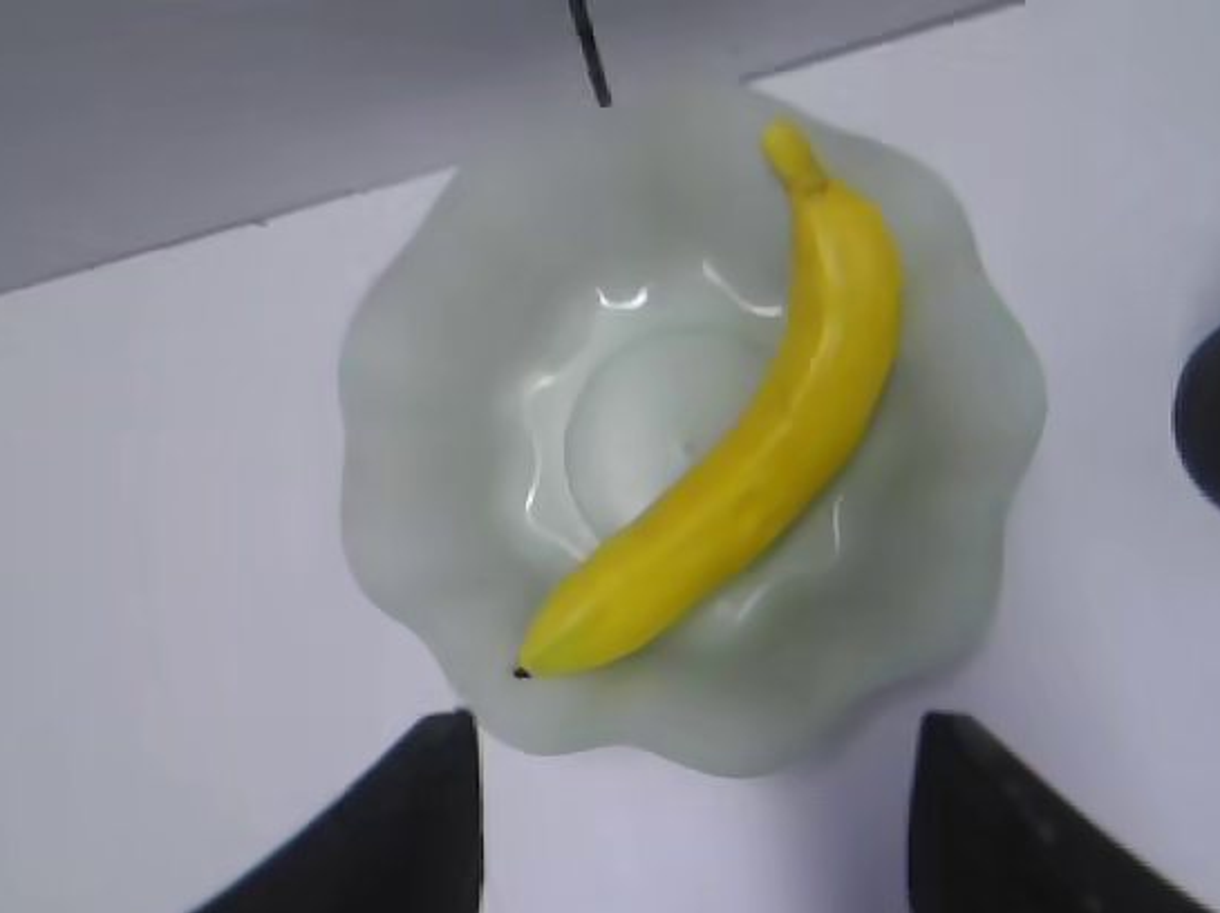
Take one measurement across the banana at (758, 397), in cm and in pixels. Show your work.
True size ≈ 15.2 cm
Edges: (642, 645), (855, 194)
Size in the image = √((855 - 642)² + (645 - 194)²) = 499 px
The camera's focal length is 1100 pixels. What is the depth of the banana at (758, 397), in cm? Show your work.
Distance = focal length × true size / size in the image = 1100 × 15.2 / 499 = 33.5 cm
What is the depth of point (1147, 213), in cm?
37.7
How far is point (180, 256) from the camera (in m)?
0.405
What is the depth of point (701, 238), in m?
0.372
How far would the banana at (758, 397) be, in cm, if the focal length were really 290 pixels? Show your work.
Distance = focal length × true size / size in the image = 290 × 15.2 / 499 = 8.8 cm
